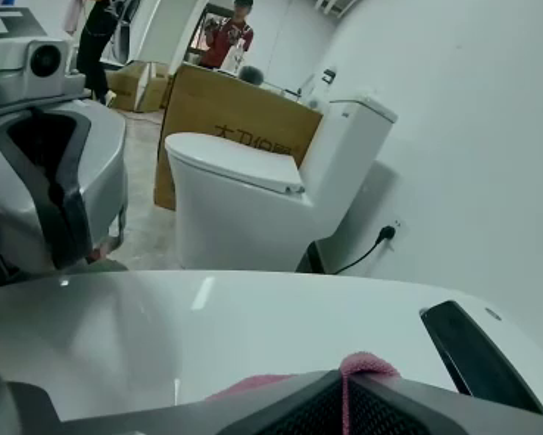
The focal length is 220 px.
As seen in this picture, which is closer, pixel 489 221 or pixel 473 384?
pixel 473 384

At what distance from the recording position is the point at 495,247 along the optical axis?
0.262 meters

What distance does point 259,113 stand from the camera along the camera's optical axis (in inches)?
37.14

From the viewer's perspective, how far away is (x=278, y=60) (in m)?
3.518

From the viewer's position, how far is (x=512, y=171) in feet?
0.857

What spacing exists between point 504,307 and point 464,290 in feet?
0.290

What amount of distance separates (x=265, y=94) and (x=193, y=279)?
924 millimetres

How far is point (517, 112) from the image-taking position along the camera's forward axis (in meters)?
0.269

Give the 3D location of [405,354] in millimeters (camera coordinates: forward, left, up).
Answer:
(115, -88, -95)

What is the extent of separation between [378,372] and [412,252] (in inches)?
18.85

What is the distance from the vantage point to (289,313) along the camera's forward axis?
0.479ft

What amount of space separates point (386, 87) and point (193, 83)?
81.6 centimetres

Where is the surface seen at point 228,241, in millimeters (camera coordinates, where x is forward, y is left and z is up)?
(715, 133, -73)

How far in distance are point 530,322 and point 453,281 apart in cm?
17.1

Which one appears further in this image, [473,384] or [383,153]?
[383,153]

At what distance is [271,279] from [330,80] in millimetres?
2431

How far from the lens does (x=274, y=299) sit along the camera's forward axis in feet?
0.515

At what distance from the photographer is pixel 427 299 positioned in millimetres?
168

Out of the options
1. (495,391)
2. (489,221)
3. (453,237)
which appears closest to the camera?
(495,391)

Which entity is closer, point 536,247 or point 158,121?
point 536,247

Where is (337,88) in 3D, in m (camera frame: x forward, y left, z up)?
(1.719, -0.477, 1.086)

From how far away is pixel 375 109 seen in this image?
52.9cm

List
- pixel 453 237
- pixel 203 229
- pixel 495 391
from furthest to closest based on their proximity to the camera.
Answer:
pixel 203 229, pixel 453 237, pixel 495 391
